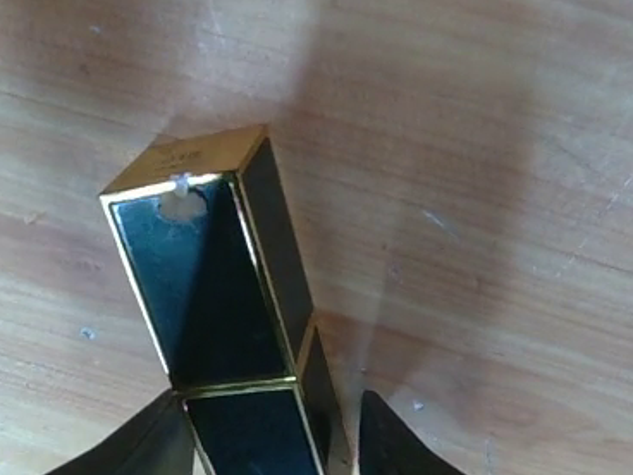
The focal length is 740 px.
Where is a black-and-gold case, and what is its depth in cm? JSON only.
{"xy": [239, 348], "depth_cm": 12.5}
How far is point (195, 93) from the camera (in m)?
0.124
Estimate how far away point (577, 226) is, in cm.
12.5
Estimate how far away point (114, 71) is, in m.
0.124
